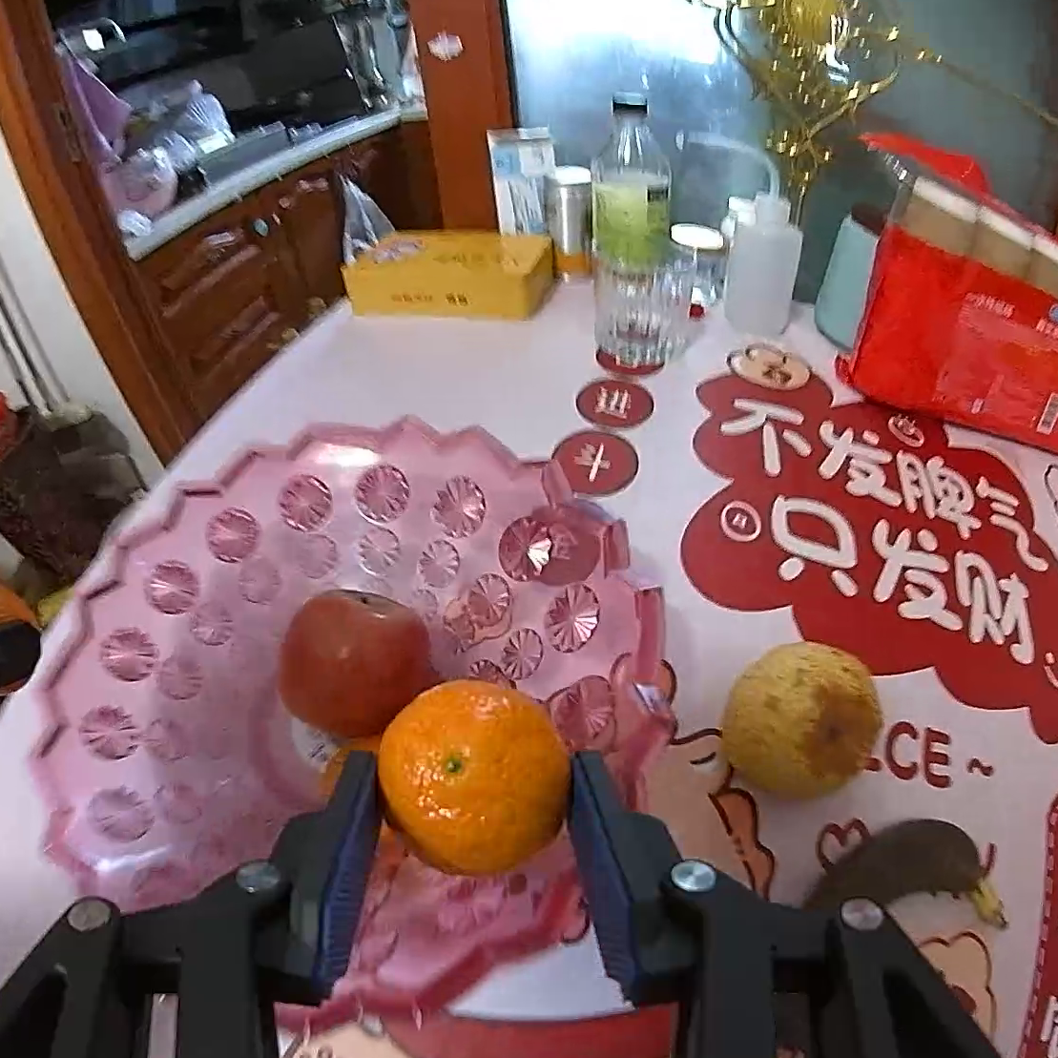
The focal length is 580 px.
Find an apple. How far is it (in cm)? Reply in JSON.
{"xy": [353, 660], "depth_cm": 22.6}
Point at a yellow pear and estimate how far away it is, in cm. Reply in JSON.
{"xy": [801, 720], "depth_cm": 19.4}
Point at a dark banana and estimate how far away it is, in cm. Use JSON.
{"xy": [902, 863], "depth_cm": 17.9}
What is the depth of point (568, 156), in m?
0.464
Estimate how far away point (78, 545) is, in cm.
112.0
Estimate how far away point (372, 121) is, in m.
1.381
